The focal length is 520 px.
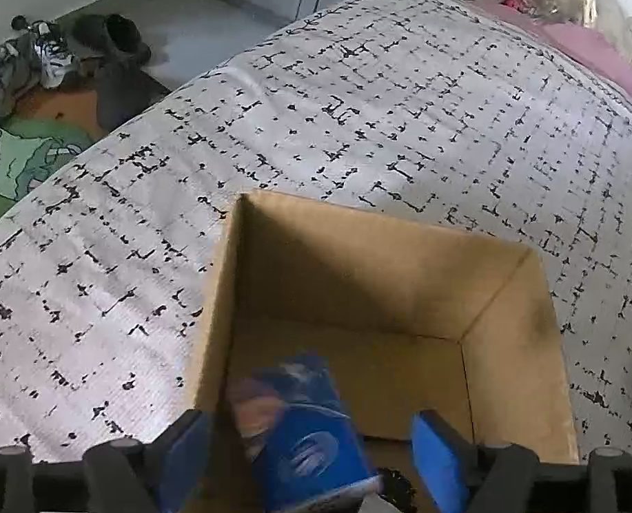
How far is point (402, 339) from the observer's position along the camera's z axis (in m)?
0.30

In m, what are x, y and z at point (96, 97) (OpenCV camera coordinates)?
(-0.506, -0.377, 1.077)

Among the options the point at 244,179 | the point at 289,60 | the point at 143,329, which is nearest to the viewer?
the point at 143,329

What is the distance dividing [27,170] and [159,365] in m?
0.85

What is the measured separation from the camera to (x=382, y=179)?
0.40 metres

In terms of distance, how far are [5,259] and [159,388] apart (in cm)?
12.8

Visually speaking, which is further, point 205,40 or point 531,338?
point 205,40

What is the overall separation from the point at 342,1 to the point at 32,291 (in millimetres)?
517

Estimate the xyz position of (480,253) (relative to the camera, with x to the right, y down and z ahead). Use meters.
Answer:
(0.084, -0.002, 0.253)

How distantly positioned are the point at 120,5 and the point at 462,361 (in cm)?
149.9

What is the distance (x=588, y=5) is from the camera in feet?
2.41

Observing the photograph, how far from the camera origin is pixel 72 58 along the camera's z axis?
1.06 meters

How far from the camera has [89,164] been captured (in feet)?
1.10

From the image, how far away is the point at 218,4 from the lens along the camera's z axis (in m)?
1.51

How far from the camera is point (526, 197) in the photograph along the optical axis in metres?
0.42

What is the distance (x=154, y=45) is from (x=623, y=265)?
129.6cm

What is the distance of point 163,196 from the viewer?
1.106ft

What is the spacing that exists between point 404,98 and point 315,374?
1.086 feet

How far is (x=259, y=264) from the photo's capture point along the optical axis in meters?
0.27

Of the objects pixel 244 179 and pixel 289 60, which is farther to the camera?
pixel 289 60

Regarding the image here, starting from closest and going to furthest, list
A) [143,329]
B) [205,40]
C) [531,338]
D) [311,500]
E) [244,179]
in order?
1. [311,500]
2. [531,338]
3. [143,329]
4. [244,179]
5. [205,40]

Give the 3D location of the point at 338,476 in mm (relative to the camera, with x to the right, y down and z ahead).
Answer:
(10, 95, 207)

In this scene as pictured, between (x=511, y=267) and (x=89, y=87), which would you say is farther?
(x=89, y=87)
